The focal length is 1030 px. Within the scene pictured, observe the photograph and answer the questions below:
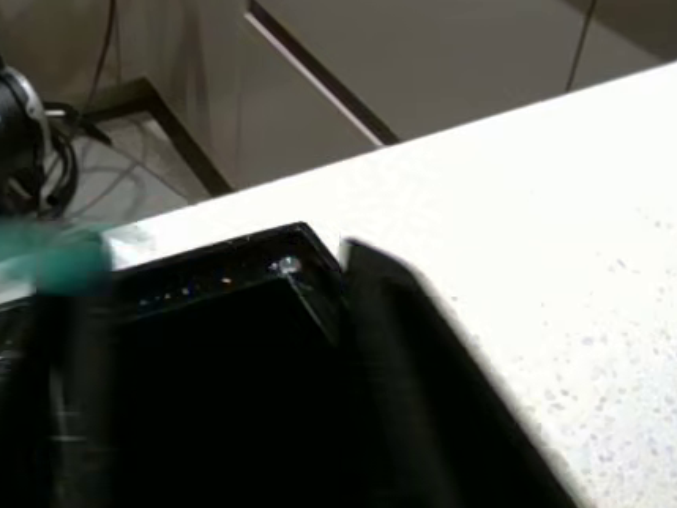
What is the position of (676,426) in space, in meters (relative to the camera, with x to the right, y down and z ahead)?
(0.118, 0.063, 0.396)

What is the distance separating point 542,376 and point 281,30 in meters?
1.014

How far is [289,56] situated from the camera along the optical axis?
4.401ft

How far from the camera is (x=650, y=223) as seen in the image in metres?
0.477

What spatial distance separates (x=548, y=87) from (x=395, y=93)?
24.3 centimetres

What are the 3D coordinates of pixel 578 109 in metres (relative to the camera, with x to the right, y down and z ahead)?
(0.113, -0.069, 0.542)

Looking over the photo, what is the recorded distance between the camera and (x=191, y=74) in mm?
1643

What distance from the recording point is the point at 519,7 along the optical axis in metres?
0.941

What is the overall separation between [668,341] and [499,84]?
60.4 cm

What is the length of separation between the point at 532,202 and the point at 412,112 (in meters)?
0.669

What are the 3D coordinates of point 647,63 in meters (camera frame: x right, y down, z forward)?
(0.223, -0.140, 0.838)

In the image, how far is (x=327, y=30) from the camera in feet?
4.071

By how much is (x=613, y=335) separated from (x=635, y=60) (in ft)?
1.538

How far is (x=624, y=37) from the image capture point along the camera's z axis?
84.7 cm

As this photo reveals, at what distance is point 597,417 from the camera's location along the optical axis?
395mm

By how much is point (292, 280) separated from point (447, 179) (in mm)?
278

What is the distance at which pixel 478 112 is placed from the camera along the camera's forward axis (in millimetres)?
1036

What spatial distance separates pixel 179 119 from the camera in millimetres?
1744
